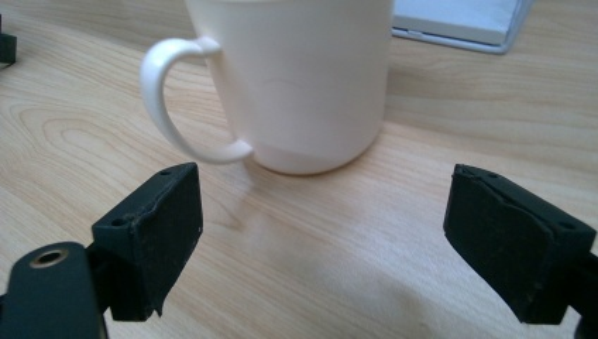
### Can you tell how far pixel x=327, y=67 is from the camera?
113 millimeters

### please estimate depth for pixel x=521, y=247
68 millimeters

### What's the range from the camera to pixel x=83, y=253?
61 millimeters

